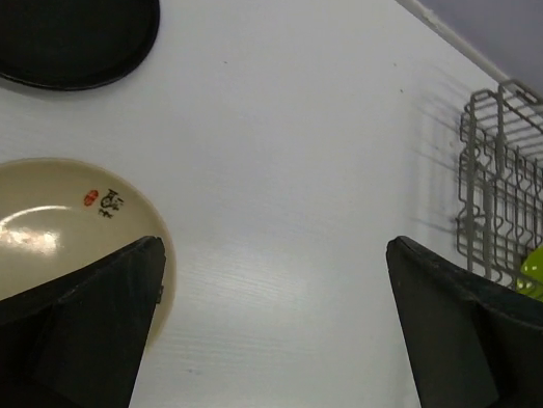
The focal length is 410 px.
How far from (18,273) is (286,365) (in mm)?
214

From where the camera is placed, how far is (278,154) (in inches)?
14.72

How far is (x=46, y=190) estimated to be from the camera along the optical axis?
0.871 ft

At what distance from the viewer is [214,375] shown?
0.31 metres

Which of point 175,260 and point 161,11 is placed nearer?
point 175,260

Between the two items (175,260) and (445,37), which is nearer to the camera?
(175,260)

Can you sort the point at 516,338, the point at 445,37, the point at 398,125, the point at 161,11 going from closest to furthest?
the point at 516,338, the point at 161,11, the point at 398,125, the point at 445,37

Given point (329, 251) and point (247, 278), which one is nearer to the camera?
point (247, 278)

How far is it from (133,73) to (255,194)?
0.14 metres

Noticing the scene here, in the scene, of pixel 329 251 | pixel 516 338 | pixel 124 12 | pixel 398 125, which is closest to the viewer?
pixel 516 338

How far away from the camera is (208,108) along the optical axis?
34.2cm

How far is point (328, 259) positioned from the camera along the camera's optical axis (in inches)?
15.25

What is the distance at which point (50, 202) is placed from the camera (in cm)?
26.7

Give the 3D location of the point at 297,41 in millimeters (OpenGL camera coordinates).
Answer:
(26, 164, -405)

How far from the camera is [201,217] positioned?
32.6 centimetres

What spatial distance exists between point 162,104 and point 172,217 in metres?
0.09

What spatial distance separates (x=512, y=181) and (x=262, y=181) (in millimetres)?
435

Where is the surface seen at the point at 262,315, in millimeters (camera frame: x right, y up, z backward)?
(-7, -93, -342)

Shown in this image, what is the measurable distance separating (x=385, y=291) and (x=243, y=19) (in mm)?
304

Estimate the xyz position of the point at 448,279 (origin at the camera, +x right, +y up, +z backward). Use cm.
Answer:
(4.3, -1.9, -9.7)

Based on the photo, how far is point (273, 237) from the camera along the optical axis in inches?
14.12

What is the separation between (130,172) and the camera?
0.990 feet

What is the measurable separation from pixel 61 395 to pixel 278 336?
0.898ft
